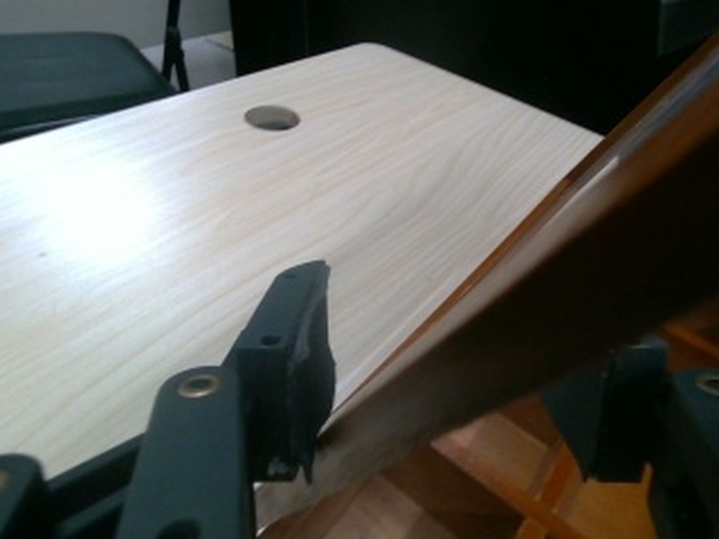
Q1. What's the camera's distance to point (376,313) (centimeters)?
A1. ~28.7 cm

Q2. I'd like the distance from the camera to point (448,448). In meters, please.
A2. ~0.175 m

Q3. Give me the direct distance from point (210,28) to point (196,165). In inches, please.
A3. ~69.9 in

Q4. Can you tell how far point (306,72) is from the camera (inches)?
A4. ~21.0 in

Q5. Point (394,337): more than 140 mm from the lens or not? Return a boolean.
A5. true

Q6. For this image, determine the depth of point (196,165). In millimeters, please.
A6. ~378 mm

